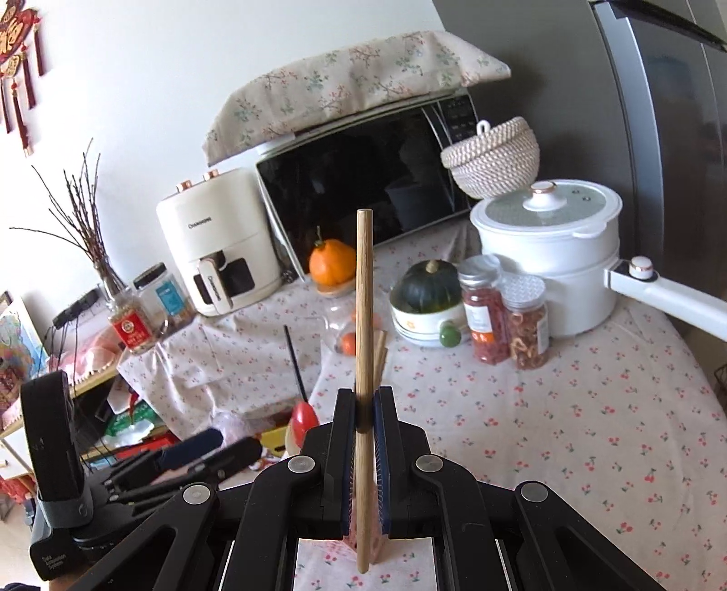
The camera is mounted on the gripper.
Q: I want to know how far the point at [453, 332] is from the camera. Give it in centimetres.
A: I'd estimate 45.0 centimetres.
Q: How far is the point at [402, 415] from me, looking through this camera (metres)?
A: It's 0.439 metres away.
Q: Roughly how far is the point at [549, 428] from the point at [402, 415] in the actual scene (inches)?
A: approx 7.8 inches
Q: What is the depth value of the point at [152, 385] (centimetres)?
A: 69.6 centimetres or so.
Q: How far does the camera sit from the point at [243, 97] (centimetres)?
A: The depth is 47.3 centimetres.
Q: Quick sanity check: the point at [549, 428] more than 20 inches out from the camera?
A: nope
